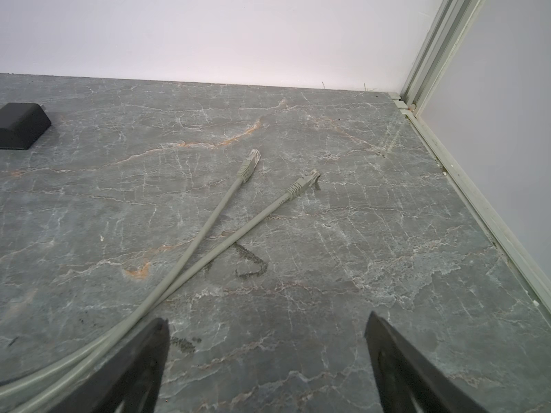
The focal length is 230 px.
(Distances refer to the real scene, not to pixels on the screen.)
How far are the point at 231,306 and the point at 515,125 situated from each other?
1.195 ft

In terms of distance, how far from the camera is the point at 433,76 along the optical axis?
384 millimetres

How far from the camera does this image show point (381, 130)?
320mm

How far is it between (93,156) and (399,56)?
1.552 ft

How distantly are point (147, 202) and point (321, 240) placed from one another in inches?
6.51

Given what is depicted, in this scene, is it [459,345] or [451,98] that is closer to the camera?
[459,345]

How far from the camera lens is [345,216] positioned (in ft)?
0.74

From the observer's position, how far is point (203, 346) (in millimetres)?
152

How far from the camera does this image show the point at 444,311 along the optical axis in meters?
0.18

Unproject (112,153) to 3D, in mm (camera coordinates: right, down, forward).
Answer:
(-183, -56, 252)

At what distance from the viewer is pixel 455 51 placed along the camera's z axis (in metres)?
0.35

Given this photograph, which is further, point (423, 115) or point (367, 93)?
point (423, 115)

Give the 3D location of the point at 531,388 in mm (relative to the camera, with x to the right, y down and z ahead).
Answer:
(162, 107, 156)

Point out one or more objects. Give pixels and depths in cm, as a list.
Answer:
- loose grey plug (250, 162): 24.3 cm
- table (398, 214): 23.3 cm

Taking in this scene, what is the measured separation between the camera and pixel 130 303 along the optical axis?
0.534 feet

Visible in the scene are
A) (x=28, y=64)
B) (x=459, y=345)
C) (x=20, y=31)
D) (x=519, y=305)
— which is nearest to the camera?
(x=459, y=345)

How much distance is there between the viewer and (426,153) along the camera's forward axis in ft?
0.97

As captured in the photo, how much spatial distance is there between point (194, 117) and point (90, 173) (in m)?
0.14
